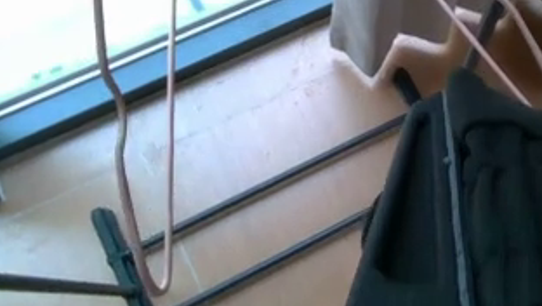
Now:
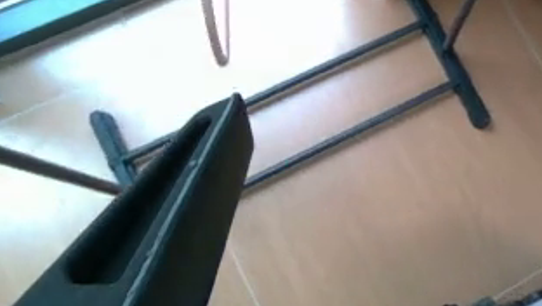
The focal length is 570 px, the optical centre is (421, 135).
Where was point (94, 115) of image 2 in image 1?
[96, 212]
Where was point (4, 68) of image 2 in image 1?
[14, 166]
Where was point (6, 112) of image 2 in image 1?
[12, 209]
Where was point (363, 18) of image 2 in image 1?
[356, 107]
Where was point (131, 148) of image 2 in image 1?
[130, 244]
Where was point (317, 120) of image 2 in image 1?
[311, 211]
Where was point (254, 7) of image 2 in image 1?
[251, 103]
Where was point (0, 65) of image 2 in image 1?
[11, 163]
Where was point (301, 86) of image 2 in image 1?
[296, 177]
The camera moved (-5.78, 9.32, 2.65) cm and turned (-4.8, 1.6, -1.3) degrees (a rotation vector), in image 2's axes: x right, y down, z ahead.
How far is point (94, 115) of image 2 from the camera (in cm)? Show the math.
In image 1: (96, 212)
Lens distortion: small
Without the rotation = (96, 212) rotated by (4.8, -1.6, 1.3) degrees = (76, 157)
Disparity in y = 157 - 115 = 42 px
Pixels from centre = 157 - 135 = 22 px
Depth = (focal length × move down - pixels from centre × move ahead) / disparity = (570 × 9.32 - 22 × 2.65) / 42 = (5312.4 - 58.3) / 42 = 5254.1 / 42 = 125.1 cm
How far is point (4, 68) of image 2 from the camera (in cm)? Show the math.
In image 1: (14, 166)
Lens distortion: too large to triangulate
Estimated depth ≈ 126.5 cm
